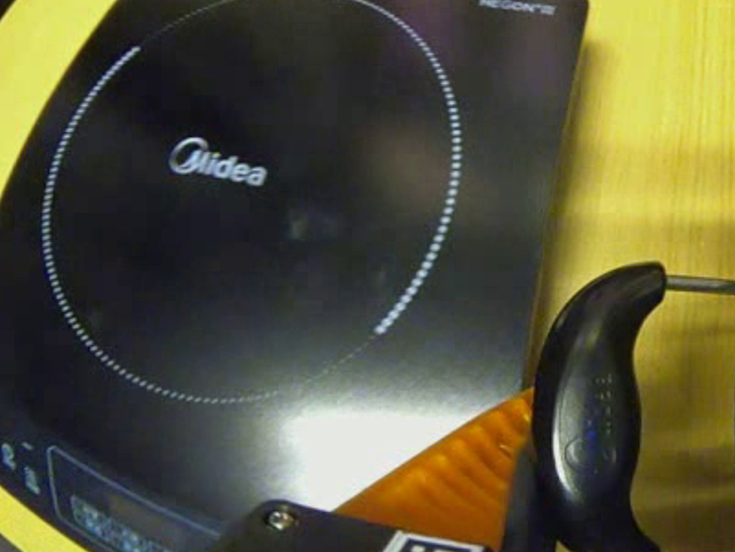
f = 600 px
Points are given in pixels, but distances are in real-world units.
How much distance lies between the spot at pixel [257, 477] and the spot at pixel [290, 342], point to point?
Around 5.4 cm, point to point.
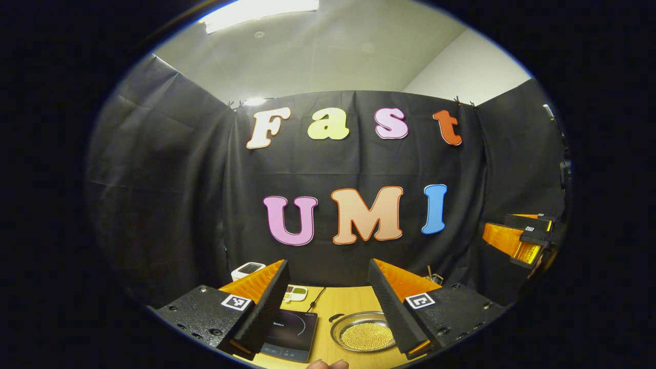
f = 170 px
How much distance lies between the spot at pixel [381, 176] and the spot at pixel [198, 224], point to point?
Around 100.3 cm, point to point.
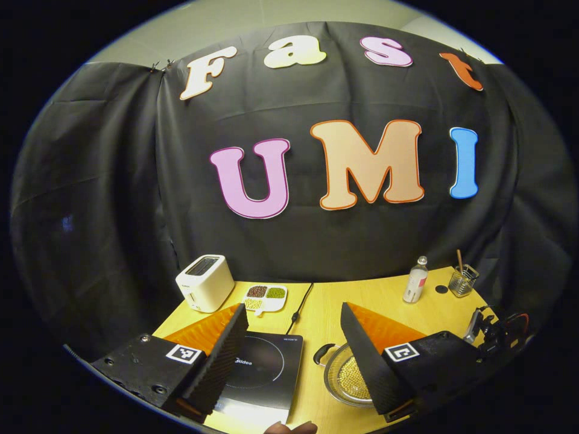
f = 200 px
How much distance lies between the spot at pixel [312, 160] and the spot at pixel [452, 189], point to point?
Around 48.0 cm, point to point.
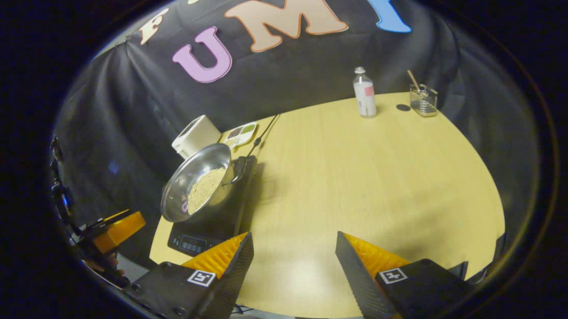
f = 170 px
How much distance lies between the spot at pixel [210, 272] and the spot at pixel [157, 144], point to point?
Around 100.9 cm, point to point.
